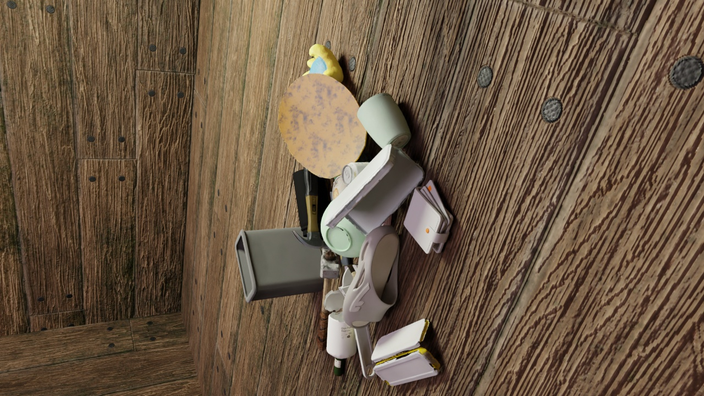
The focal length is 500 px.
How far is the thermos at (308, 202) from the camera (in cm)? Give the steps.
Opposite edges: (306, 169), (318, 246)
Physical span parallel to the image plane ≈ 21.4 cm
Span in pixels = sqrt((318 - 306)^2 + (246 - 169)^2) = 78 px
Distance = focal length * physical span / span in pixels = 500 * 21.4 / 78 = 137.2 cm
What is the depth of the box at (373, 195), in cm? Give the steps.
Opposite edges: (402, 151), (330, 228)
Physical span parallel to the image plane ≈ 21.6 cm
Span in pixels = sqrt((402 - 330)^2 + (228 - 151)^2) = 105 px
Distance = focal length * physical span / span in pixels = 500 * 21.6 / 105 = 102.9 cm
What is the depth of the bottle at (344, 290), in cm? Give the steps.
Opposite edges: (347, 266), (346, 336)
Physical span parallel to the image plane ≈ 17.3 cm
Span in pixels = sqrt((347 - 346)^2 + (336 - 266)^2) = 70 px
Distance = focal length * physical span / span in pixels = 500 * 17.3 / 70 = 123.6 cm
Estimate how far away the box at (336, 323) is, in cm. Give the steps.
Opposite edges: (335, 290), (343, 358)
Physical span parallel to the image plane ≈ 17.4 cm
Span in pixels = sqrt((343 - 335)^2 + (358 - 290)^2) = 68 px
Distance = focal length * physical span / span in pixels = 500 * 17.4 / 68 = 127.9 cm
